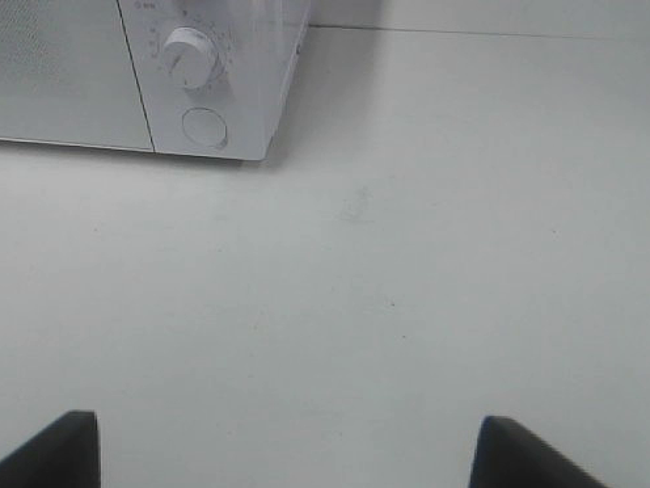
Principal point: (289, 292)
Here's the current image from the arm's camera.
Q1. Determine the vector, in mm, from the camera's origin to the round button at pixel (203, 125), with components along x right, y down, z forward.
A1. [-66, -126, 501]

